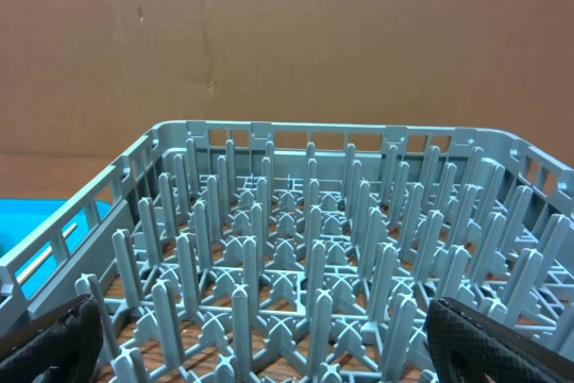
axial distance tip to the dish rack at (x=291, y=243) = 0.25 meters
the dish rack lateral side vs the fingertips = right
